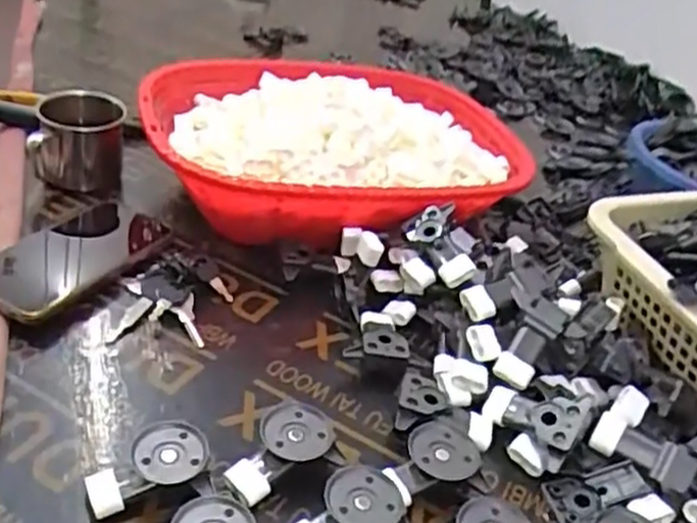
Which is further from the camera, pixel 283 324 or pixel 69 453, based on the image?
pixel 283 324

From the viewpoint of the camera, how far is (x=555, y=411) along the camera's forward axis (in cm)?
48.3

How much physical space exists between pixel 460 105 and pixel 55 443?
0.539 m

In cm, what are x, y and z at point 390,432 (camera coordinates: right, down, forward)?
(2.8, 11.5, 49.8)

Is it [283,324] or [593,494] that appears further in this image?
[283,324]

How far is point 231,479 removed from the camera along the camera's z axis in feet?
1.399

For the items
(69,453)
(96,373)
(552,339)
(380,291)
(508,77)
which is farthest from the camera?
(508,77)

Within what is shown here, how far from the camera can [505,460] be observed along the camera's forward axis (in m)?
0.492

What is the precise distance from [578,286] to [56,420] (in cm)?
42.7

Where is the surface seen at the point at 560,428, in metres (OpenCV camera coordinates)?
(0.135, 0.106, 0.477)

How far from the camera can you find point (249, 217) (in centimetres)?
59.5

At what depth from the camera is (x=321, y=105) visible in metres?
0.676

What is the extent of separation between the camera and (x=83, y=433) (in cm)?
44.2

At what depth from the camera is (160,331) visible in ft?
1.733

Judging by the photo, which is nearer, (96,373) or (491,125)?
(96,373)

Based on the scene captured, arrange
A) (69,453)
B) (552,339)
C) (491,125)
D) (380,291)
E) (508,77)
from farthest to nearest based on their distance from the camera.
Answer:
(508,77) > (491,125) > (380,291) > (552,339) > (69,453)

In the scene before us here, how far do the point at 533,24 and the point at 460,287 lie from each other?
92.0 centimetres

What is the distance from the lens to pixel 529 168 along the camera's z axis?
688 millimetres

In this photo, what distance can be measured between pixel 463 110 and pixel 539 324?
1.066 feet

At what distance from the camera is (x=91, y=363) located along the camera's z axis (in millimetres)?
489

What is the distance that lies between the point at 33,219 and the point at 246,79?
259 millimetres

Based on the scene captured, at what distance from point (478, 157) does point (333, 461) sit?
36.2 centimetres

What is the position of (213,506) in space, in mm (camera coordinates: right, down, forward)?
(-71, 129, 388)
